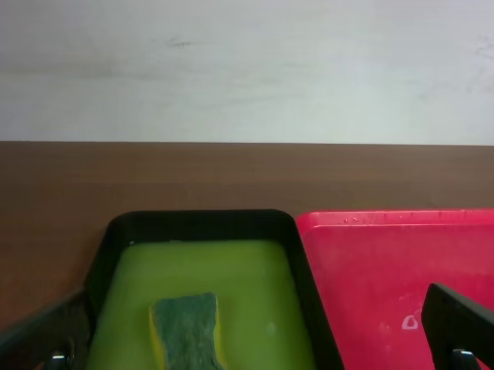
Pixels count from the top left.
Aiming the tool tip at the sponge without moving forward requires 55 mm to the left and 132 mm down.
In the gripper's forward direction, the gap from the tips to the sponge measures 99 mm.
